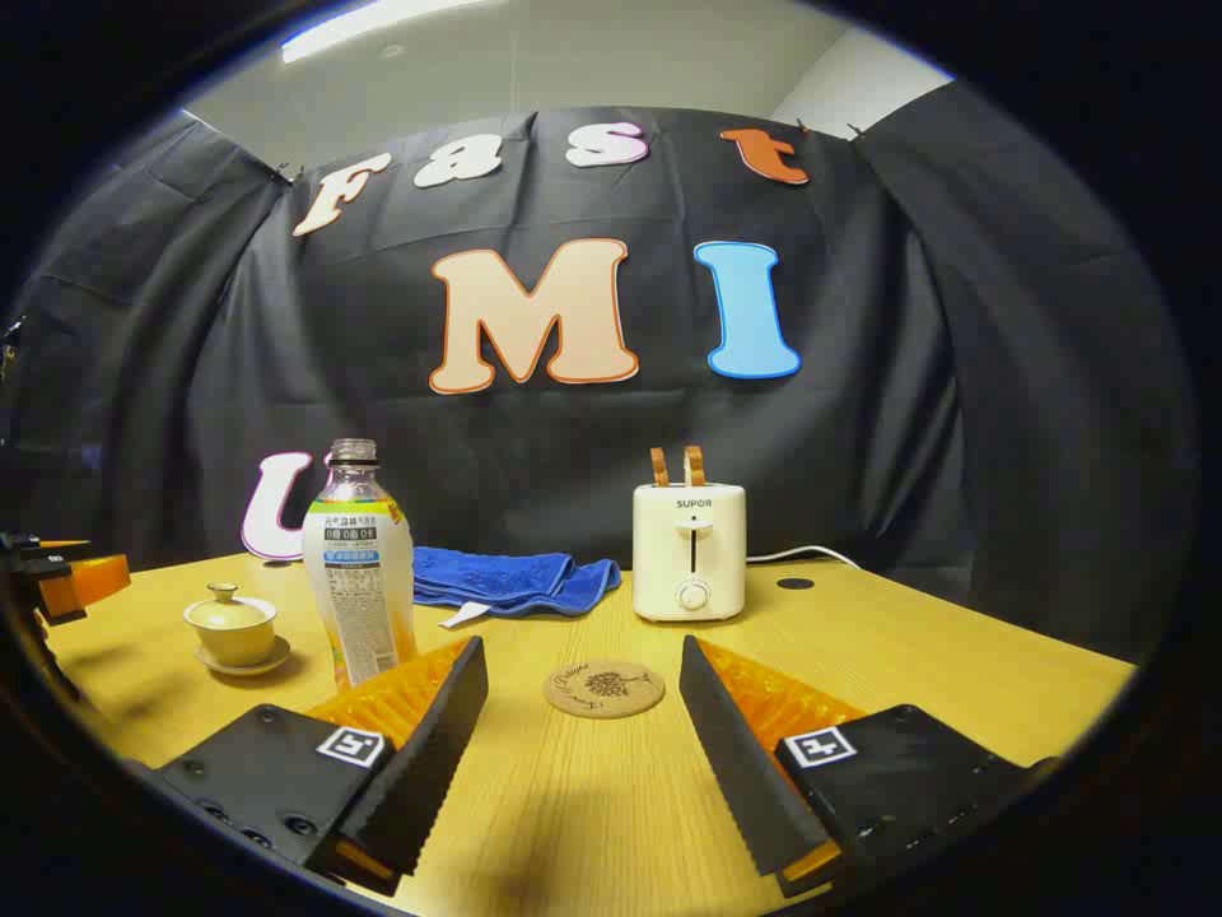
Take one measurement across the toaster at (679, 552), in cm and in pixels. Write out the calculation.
Real size ≈ 12.7 cm
Edges: (633, 552), (745, 552)
Size in pixels = 745 − 633 = 112 px
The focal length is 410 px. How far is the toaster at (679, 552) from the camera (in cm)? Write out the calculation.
Distance = focal length × real size / size in pixels = 410 × 12.7 / 112 = 46.5 cm
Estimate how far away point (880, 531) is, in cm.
64.6
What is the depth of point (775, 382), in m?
0.694
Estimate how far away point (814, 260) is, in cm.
67.8
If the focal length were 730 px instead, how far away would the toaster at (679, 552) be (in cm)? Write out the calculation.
Distance = focal length × real size / size in pixels = 730 × 12.7 / 112 = 82.8 cm
